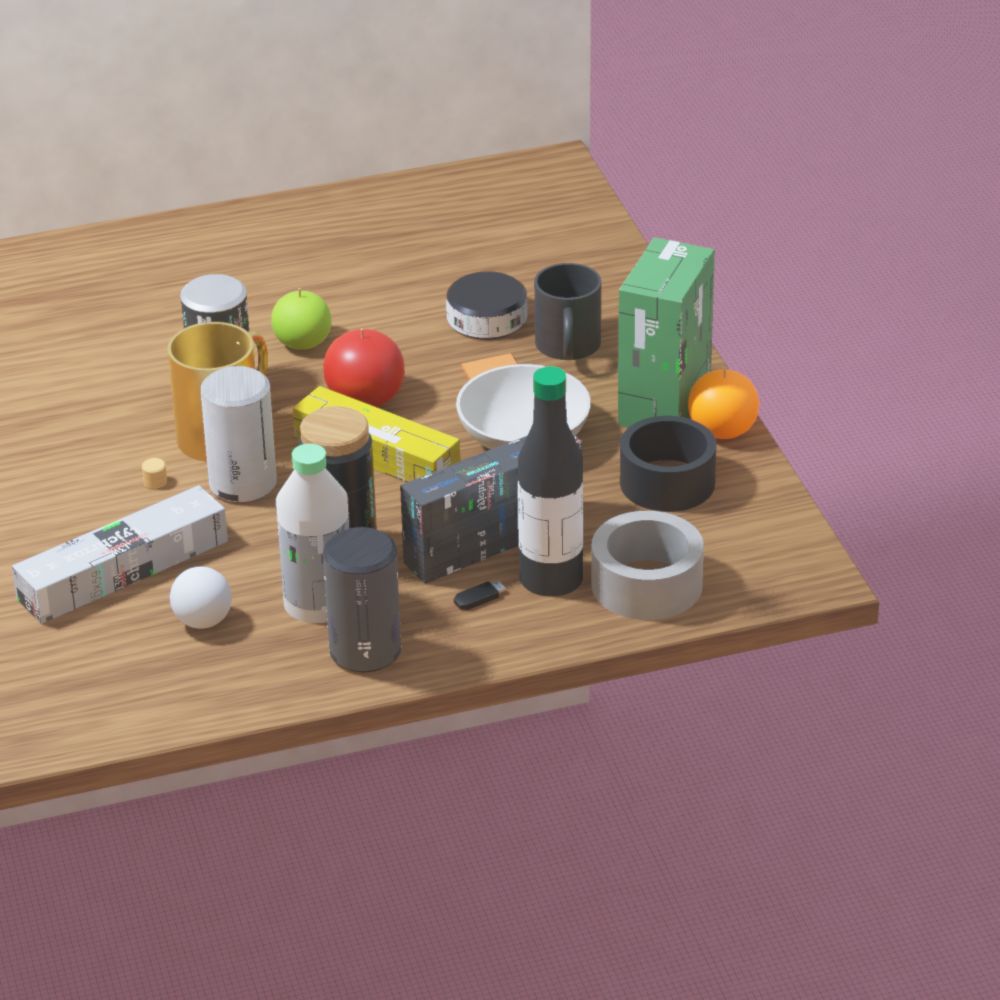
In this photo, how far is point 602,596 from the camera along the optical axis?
2901 mm

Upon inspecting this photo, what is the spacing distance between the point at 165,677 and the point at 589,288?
68.6 centimetres

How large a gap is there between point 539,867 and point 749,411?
0.966 meters

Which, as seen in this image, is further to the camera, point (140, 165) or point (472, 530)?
point (140, 165)

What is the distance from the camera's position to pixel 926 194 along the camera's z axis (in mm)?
5104

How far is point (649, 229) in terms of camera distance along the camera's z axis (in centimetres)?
503.2

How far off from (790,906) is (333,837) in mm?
577

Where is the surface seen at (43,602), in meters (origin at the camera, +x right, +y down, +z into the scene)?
(-0.423, 0.095, 2.887)

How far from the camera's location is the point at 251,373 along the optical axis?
300.6cm

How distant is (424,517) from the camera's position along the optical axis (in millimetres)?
2891

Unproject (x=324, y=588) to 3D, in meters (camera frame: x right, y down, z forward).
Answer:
(-0.162, 0.081, 2.870)

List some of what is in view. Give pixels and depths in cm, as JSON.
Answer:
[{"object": "plug", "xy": [478, 595], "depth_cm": 291.0}, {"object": "ball", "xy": [200, 597], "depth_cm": 285.3}]

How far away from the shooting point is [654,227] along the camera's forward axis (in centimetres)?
503.7

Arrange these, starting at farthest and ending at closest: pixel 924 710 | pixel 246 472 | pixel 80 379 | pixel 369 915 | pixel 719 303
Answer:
pixel 719 303 > pixel 924 710 > pixel 369 915 > pixel 80 379 > pixel 246 472

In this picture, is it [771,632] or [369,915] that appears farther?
[369,915]

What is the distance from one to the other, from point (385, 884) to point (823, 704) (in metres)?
0.654

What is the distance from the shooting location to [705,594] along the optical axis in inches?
114.88

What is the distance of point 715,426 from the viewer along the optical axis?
10.110 ft
